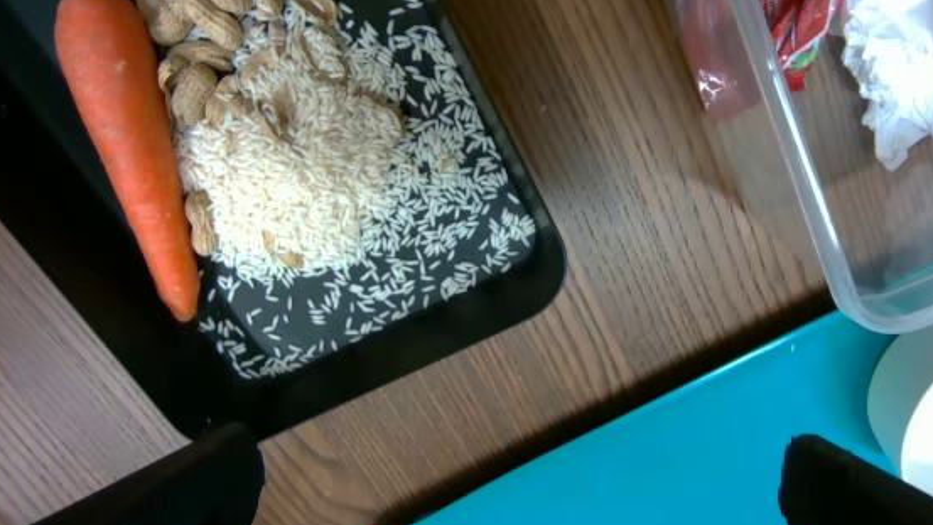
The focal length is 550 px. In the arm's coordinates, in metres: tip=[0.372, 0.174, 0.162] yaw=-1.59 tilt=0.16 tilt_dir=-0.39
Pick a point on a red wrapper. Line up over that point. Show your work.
Red wrapper: at (788, 5)
Spot straight below the gripper: (500, 226)
Error right in the picture ≈ 0.109 m
Error up in the picture ≈ 0.093 m
Picture right, in the arm's axes = (cos(yaw), sin(yaw)) = (cos(-1.59), sin(-1.59)) = (-0.019, -1.000)
Picture up, in the arm's axes = (-sin(yaw), cos(yaw)) = (1.000, -0.019)
Move = error right × picture right + error up × picture up = 0.109 × (-0.019, -1.000) + 0.093 × (1.000, -0.019) = (0.091, -0.111) m
New position = tip + move = (0.372, 0.174) + (0.091, -0.111) = (0.463, 0.063) m
Length of the move = √(0.091² + (-0.111)²) = 0.144 m
Lined up already (within 0.02 m)? 0.144 ≥ 0.02, so no
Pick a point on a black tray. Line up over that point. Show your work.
Black tray: at (506, 277)
Spot straight below the gripper: (500, 226)
Error right in the picture ≈ 0.003 m
Error up in the picture ≈ -0.024 m
Picture right, in the arm's axes = (cos(yaw), sin(yaw)) = (cos(-1.59), sin(-1.59)) = (-0.019, -1.000)
Picture up, in the arm's axes = (-sin(yaw), cos(yaw)) = (1.000, -0.019)
Move = error right × picture right + error up × picture up = 0.003 × (-0.019, -1.000) + (-0.024) × (1.000, -0.019) = (-0.024, -0.003) m
New position = tip + move = (0.372, 0.174) + (-0.024, -0.003) = (0.348, 0.171) m
Length of the move = √((-0.024)² + (-0.003)²) = 0.024 m
Lined up already (within 0.02 m)? 0.024 ≥ 0.02, so no
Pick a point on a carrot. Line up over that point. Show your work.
Carrot: at (132, 142)
Spot straight below the gripper: (500, 226)
Error right in the picture ≈ -0.144 m
Error up in the picture ≈ 0.039 m
Picture right, in the arm's axes = (cos(yaw), sin(yaw)) = (cos(-1.59), sin(-1.59)) = (-0.019, -1.000)
Picture up, in the arm's axes = (-sin(yaw), cos(yaw)) = (1.000, -0.019)
Move = error right × picture right + error up × picture up = -0.144 × (-0.019, -1.000) + 0.039 × (1.000, -0.019) = (0.042, 0.143) m
New position = tip + move = (0.372, 0.174) + (0.042, 0.143) = (0.414, 0.317) m
Length of the move = √(0.042² + 0.143²) = 0.149 m
Lined up already (within 0.02 m)? 0.149 ≥ 0.02, so no
